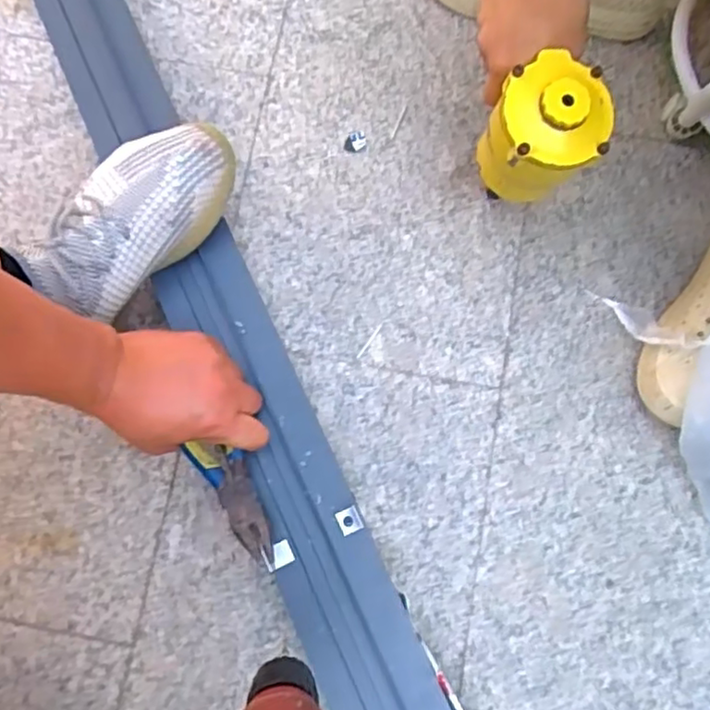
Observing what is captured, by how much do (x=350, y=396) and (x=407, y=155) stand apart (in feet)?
0.882

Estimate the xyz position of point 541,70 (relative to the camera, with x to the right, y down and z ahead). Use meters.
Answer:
(0.143, -0.219, 0.512)

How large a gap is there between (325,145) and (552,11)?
28.0 centimetres

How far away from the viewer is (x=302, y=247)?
0.691 meters

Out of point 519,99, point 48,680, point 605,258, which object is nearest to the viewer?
point 519,99

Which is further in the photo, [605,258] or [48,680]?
[605,258]

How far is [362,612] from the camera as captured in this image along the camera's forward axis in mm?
551

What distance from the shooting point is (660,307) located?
0.685 metres

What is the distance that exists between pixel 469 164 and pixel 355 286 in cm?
18.3

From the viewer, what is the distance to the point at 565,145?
1.655 ft

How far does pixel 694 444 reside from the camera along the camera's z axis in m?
0.608

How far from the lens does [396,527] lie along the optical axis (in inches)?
24.85

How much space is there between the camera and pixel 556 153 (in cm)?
50.7

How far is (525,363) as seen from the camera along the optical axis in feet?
2.194

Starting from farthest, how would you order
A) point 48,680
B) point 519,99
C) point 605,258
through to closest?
1. point 605,258
2. point 48,680
3. point 519,99

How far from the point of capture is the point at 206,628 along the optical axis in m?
0.611

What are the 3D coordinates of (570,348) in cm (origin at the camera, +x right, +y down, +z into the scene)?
(21.9, -0.6, 67.4)

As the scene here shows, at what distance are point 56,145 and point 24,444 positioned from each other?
1.056 feet

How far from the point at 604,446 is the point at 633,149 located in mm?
331

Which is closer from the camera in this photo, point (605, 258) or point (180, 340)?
point (180, 340)

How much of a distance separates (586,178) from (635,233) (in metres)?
0.079

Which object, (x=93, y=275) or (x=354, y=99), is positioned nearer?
(x=93, y=275)

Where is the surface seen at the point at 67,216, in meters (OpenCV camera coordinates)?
(-0.239, -0.115, 0.552)
